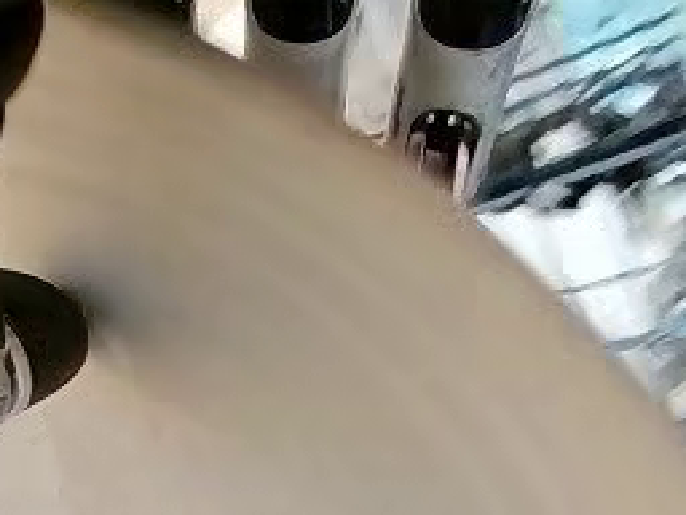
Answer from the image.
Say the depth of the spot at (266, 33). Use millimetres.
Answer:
128 mm
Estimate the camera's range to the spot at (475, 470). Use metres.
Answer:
0.101 m
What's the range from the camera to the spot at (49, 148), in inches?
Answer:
3.8 in
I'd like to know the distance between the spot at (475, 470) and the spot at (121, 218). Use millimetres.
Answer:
52 mm
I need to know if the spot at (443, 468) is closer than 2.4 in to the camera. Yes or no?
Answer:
no
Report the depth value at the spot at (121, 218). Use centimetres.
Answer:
10.1 cm
